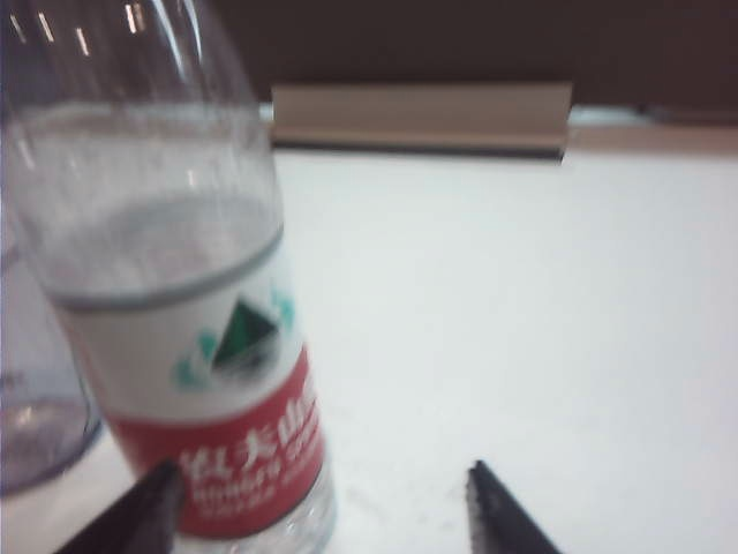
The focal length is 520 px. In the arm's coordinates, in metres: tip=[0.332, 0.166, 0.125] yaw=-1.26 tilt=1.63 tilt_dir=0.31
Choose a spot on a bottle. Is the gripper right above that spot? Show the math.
Bottle: at (144, 306)
Where the gripper would land: below the picture
Gap right in the picture: about -0.041 m
Gap up in the picture: about 0.031 m
Picture right, in the arm's axes = (cos(yaw), sin(yaw)) = (cos(-1.26), sin(-1.26)) = (0.306, -0.952)
Picture up, in the arm's axes = (-sin(yaw), cos(yaw)) = (0.952, 0.306)
Move = gap right * picture right + gap up * picture up = -0.041 * (0.306, -0.952) + 0.031 * (0.952, 0.306) = (0.017, 0.049) m
Target = tip + move = (0.332, 0.166) + (0.017, 0.049) = (0.349, 0.215) m
Length of the move = sqrt(0.017^2 + 0.049^2) = 0.052 m
Lined up (within 0.02 m)? 0.052 >= 0.02, so no
